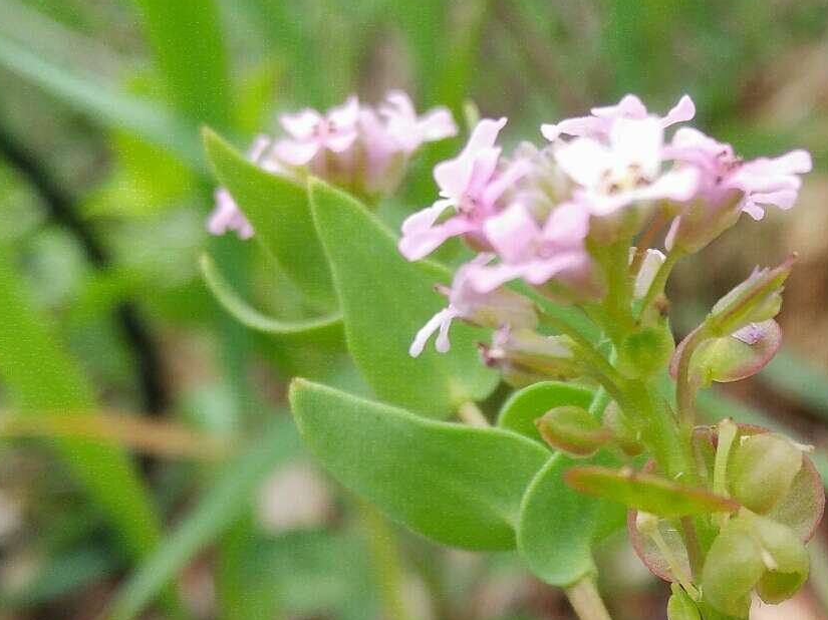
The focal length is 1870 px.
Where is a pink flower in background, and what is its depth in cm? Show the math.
Location: (341, 148)
Opposite edges: (216, 196), (451, 113)
Size in the image = sqrt((451 - 216)**2 + (196 - 113)**2) = 249 px
Physical size ~ 1.1 cm
Distance = focal length * physical size / size in the image = 1870 * 1.1 / 249 = 8.3 cm
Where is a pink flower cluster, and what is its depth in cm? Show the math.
Location: (586, 206)
Opposite edges: (404, 256), (800, 148)
Size in the image = sqrt((800 - 404)**2 + (256 - 148)**2) = 410 px
Physical size ~ 1.4 cm
Distance = focal length * physical size / size in the image = 1870 * 1.4 / 410 = 6.4 cm
